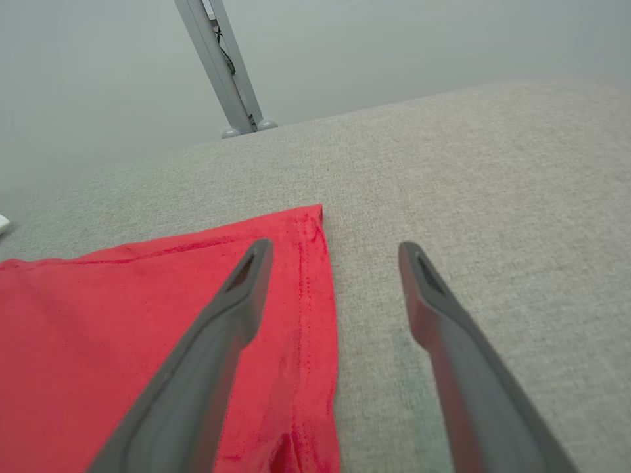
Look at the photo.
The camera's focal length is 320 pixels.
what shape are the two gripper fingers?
They're long and narrow, with rounded tips.
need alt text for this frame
Two dark gripper fingers over a red cloth on a light grey surface.
Estimate, in the real 3D scene, the distance from the spot at pixel x=395, y=100 to the garment seen at x=85, y=341. A rough figure will do. Spell it out.
Fifty-eight centimetres.
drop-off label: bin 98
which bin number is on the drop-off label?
Bin 98
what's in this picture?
A wrist-camera view of two gripper fingers above a red cloth lying on a grey textured surface, with a metal post in the background.
depth from camera for the spot at pixel x=353, y=280
A rough figure will do. Spell it out.
Sixteen centimetres.
In this picture, how far from the camera is the spot at pixel x=211, y=360? A rough figure will do. Spell it out.
Seven centimetres.
